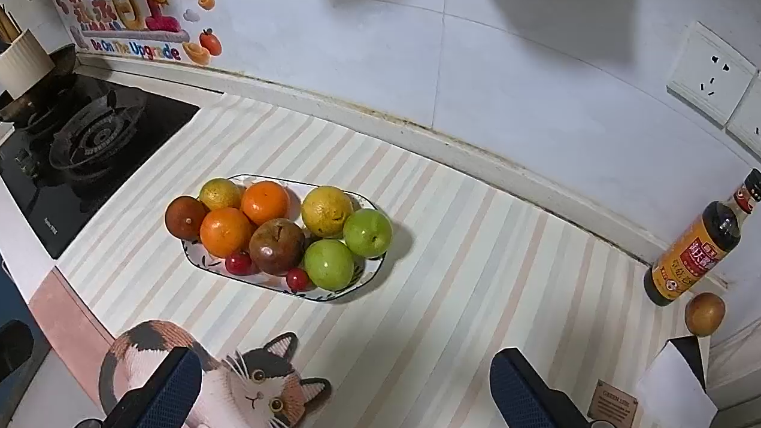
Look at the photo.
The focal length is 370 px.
A string stretched from the brown fruit seen at (278, 239) to the label seen at (611, 404) would measure 446 mm.
In camera coordinates, the brown fruit seen at (278, 239) has a depth of 408 mm.
The brown fruit seen at (278, 239) is roughly 60 mm across.
The label seen at (611, 404) has a depth from the camera of 328 mm.
